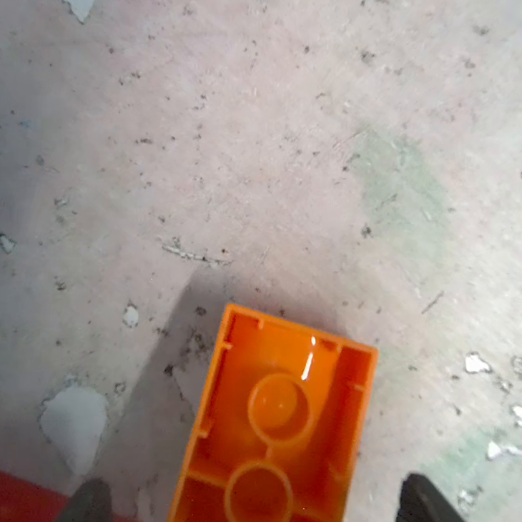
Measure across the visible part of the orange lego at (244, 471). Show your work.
Physical span ≈ 3.1 cm
Edges: (185, 456), (346, 498)
Span in pixels = √((346 - 185)² + (498 - 456)²) = 166 px
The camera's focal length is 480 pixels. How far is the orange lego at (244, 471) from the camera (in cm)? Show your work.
Depth = focal length · physical span / span in pixels = 480 · 3.1 / 166 = 9.0 cm
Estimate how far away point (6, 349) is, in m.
0.118
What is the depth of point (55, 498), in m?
0.119
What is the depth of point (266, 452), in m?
0.094
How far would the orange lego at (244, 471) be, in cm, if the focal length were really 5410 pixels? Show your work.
Depth = focal length · physical span / span in pixels = 5410 · 3.1 / 166 = 101.0 cm
